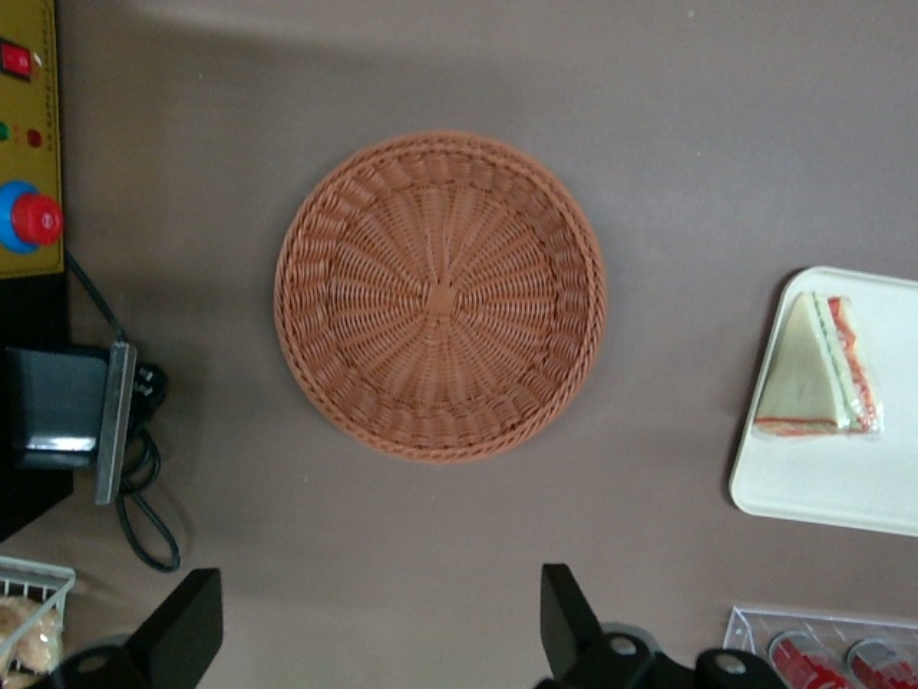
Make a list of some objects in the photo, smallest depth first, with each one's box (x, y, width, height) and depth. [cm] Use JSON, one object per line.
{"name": "yellow control box", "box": [0, 0, 63, 280], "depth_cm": 46.7}
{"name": "wrapped sandwich", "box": [754, 293, 128, 143], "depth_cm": 50.0}
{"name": "round wicker basket", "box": [274, 132, 331, 330], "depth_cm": 53.3}
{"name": "white plastic basket", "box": [0, 556, 76, 101], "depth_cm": 57.4}
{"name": "packaged bread", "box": [0, 596, 62, 79], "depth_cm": 57.9}
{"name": "white tray", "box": [730, 267, 188, 268], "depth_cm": 59.6}

